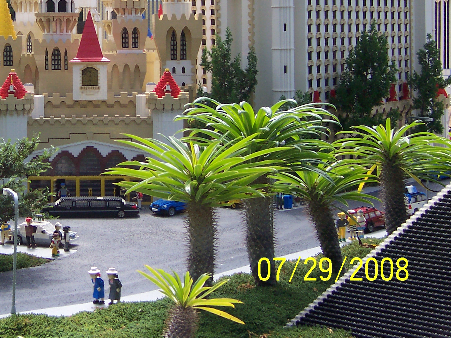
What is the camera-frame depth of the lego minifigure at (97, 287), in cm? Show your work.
Opposite edges: (94, 266), (100, 304)
Actual size across the view ≈ 10.5 cm
Size in pixels = sqrt((100 - 94)^2 + (304 - 266)^2) = 38 px
Focal length ≈ 1040 px
Depth = focal length * actual size / size in pixels = 1040 * 10.5 / 38 = 287.4 cm
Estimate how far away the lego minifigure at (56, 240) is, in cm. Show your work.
Opposite edges: (58, 222), (52, 257)
Actual size across the view ≈ 11.9 cm
Size in pixels = sqrt((58 - 52)^2 + (257 - 222)^2) = 36 px
Depth = focal length * actual size / size in pixels = 1040 * 11.9 / 36 = 343.8 cm
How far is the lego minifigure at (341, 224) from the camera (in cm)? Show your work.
Opposite edges: (343, 212), (339, 240)
Actual size across the view ≈ 9.8 cm
Size in pixels = sqrt((343 - 339)^2 + (240 - 212)^2) = 28 px
Depth = focal length * actual size / size in pixels = 1040 * 9.8 / 28 = 364.0 cm
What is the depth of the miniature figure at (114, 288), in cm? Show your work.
Opposite edges: (111, 267), (114, 303)
Actual size across the view ≈ 9.9 cm
Size in pixels = sqrt((114 - 111)^2 + (303 - 267)^2) = 36 px
Depth = focal length * actual size / size in pixels = 1040 * 9.9 / 36 = 286.0 cm
